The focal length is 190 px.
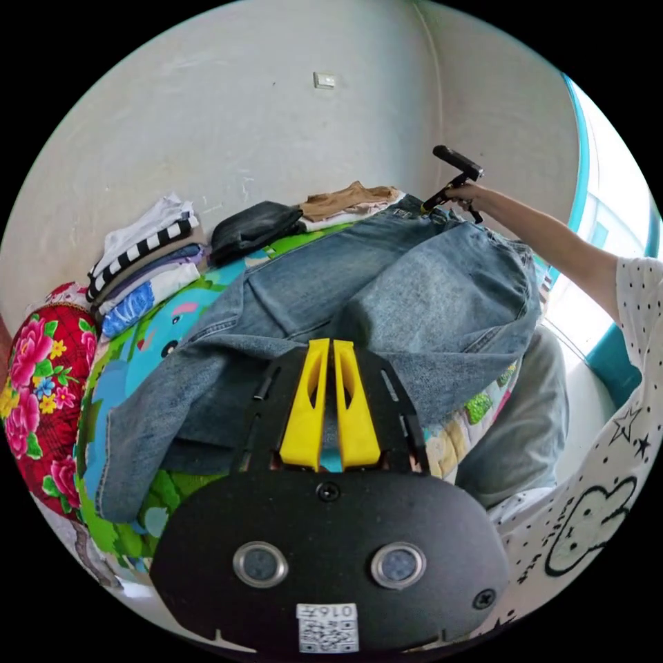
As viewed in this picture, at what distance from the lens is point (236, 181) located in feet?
2.158

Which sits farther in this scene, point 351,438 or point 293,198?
point 293,198

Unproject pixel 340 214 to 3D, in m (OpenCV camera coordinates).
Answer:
(0.017, -0.480, 0.670)

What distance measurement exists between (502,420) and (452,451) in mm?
251

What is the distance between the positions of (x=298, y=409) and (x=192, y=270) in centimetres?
67.6

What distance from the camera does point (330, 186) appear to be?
91.6cm

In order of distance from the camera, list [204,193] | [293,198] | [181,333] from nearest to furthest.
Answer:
[181,333] < [204,193] < [293,198]

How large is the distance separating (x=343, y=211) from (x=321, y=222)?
0.104 metres

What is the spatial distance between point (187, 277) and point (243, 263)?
0.197 m

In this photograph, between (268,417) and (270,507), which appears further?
(268,417)

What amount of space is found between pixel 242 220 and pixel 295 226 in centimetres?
24.1

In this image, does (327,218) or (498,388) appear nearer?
(498,388)

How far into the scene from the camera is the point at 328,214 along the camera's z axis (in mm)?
673

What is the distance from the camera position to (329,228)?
2.188 ft

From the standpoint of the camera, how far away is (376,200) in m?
0.697

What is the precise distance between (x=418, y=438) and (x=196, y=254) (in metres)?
0.764

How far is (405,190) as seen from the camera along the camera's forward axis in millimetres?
1197

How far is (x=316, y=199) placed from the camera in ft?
2.633

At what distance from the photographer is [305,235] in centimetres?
65.0

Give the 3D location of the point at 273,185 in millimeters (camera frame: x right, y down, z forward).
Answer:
(-309, -757, 763)

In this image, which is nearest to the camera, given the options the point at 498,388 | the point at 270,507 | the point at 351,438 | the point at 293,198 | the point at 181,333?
the point at 270,507

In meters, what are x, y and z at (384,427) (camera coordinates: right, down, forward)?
(0.019, 0.035, 0.069)

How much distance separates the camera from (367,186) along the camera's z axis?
1.028m
